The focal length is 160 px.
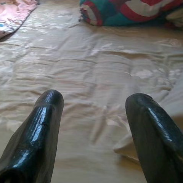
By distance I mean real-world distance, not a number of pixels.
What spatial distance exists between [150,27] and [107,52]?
15.92 inches

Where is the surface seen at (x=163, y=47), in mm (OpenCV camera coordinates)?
(337, -204, 736)

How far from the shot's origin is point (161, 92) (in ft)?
1.638

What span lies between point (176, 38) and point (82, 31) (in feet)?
1.622

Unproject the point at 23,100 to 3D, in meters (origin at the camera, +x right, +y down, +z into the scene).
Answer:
(-0.193, 0.027, 0.423)

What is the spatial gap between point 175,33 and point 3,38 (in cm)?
88.5

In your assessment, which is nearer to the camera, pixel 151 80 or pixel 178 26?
pixel 151 80

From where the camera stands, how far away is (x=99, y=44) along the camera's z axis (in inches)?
28.36

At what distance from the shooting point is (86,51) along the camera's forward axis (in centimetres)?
66.5

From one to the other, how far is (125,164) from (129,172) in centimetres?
1.8

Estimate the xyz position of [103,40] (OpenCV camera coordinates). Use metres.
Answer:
(0.055, -0.243, 0.748)

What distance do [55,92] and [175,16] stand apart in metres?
0.924

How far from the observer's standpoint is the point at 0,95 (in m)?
0.430

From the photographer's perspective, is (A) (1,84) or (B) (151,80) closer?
(A) (1,84)

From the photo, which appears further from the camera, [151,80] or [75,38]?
[75,38]

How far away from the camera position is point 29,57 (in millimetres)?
593

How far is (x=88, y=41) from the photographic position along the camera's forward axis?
0.731 m

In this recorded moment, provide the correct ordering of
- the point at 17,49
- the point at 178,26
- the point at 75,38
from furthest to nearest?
the point at 178,26, the point at 75,38, the point at 17,49

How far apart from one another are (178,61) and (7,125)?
672 millimetres

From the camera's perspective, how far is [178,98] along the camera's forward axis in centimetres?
35.4

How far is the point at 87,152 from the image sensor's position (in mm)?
332

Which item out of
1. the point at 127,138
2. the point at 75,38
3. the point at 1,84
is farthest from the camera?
the point at 75,38

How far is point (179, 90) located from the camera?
390mm
